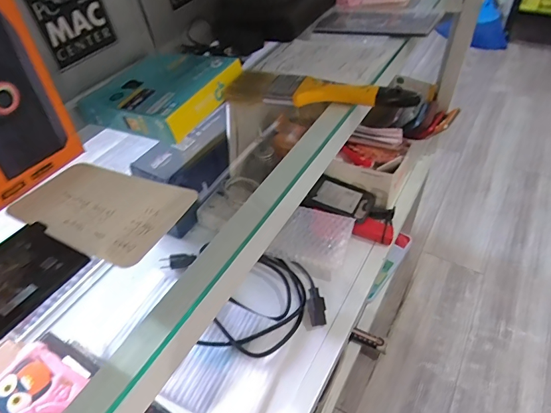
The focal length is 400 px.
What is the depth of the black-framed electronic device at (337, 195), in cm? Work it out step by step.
Edges: (310, 189), (369, 212)
Actual size parallel to the image plane ≈ 10.7 cm
Size in the image = √((369 - 310)² + (212 - 189)²) = 63 px
Distance = focal length · actual size / size in the image = 400 · 10.7 / 63 = 67.9 cm
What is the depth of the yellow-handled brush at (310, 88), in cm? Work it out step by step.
Edges: (226, 87), (421, 99)
Actual size parallel to the image plane ≈ 20.2 cm
Size in the image = √((421 - 226)² + (99 - 87)²) = 195 px
Distance = focal length · actual size / size in the image = 400 · 20.2 / 195 = 41.4 cm
